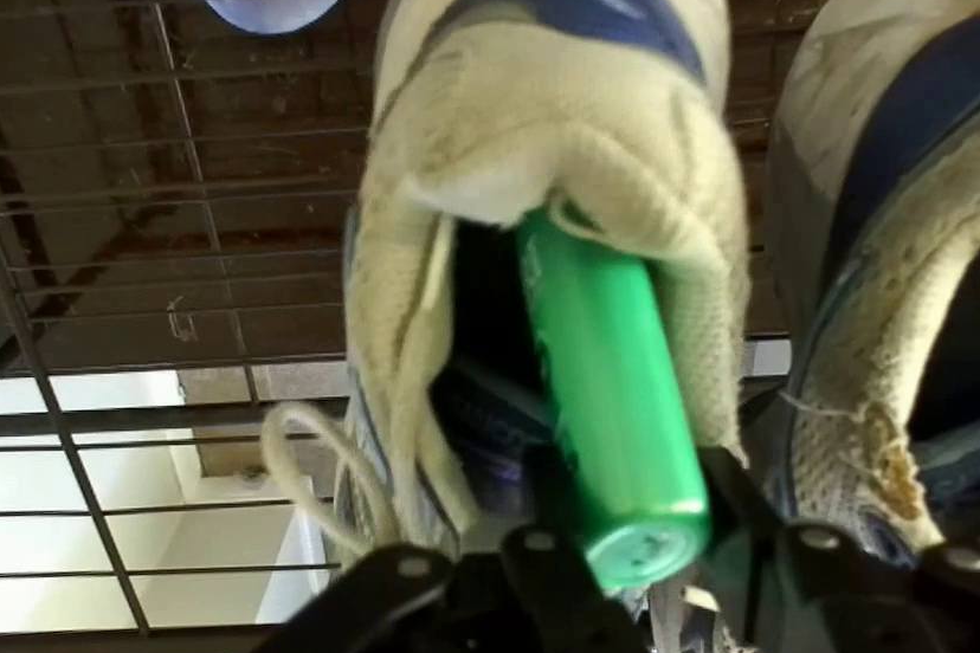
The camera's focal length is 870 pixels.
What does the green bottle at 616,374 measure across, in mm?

Close to 22 mm.

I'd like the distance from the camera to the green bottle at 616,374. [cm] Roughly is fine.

Estimated at 15 cm.

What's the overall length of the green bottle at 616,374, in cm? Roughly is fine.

I'd put the green bottle at 616,374 at 6 cm.

